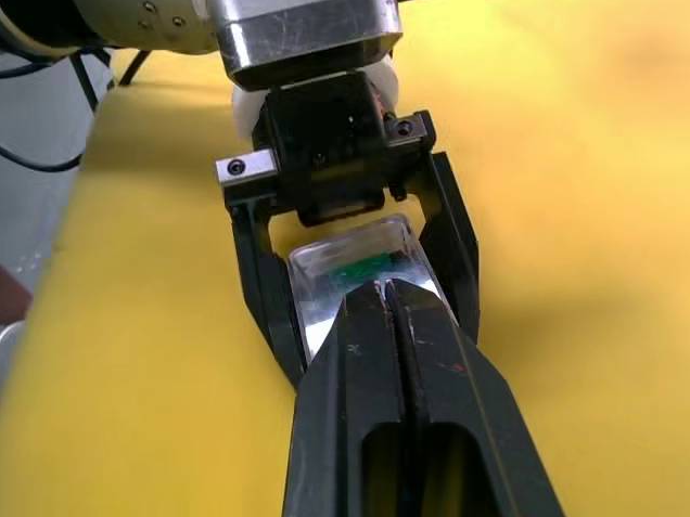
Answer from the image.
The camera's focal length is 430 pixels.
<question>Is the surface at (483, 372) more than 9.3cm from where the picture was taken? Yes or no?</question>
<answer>No</answer>
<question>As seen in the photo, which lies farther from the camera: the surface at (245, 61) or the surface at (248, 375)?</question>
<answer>The surface at (248, 375)</answer>
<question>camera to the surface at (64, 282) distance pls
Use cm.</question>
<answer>~17.6cm</answer>
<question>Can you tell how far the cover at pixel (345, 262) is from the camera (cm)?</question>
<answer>~12.6cm</answer>
